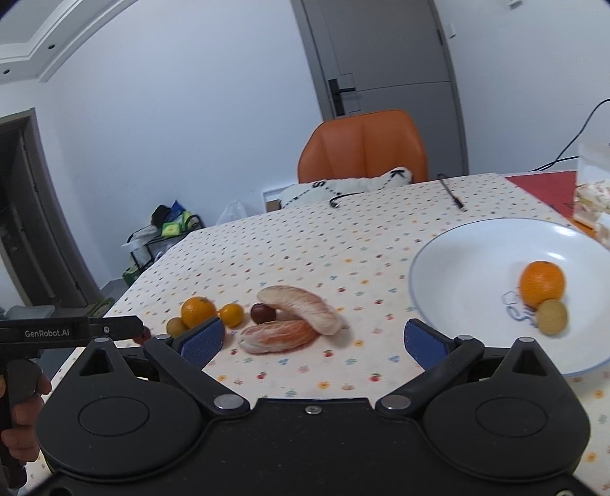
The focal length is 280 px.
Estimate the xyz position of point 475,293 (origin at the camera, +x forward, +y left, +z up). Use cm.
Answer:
(22.0, -14.1, -3.6)

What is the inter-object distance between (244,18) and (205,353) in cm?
196.1

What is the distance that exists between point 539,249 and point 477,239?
7.1cm

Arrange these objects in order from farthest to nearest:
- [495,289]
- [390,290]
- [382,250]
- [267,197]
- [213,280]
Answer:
[267,197], [213,280], [382,250], [390,290], [495,289]

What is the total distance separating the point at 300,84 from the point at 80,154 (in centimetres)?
197.1

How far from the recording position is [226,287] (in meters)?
0.35

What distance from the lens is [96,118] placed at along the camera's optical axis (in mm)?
1611

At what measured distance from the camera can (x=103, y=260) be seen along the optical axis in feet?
7.27

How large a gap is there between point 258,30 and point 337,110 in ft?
2.44

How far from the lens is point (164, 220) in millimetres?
1814

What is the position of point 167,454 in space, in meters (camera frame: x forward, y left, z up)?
(0.037, 0.026, -0.036)

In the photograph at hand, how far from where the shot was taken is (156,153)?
1744 mm

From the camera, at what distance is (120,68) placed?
143.5 centimetres

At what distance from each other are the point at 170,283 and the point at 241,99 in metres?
1.55

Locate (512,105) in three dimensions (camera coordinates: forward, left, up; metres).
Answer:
(0.907, -0.876, 0.644)

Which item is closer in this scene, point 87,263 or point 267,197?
point 267,197

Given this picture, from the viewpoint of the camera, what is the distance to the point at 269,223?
1.780ft

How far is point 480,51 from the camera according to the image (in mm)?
965

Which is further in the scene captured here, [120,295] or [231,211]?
[120,295]

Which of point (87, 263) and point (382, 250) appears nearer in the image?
point (382, 250)

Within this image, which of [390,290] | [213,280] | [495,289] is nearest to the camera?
[495,289]

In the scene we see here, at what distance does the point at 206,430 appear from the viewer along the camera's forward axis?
4.6 cm

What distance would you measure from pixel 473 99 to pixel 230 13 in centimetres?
157.3
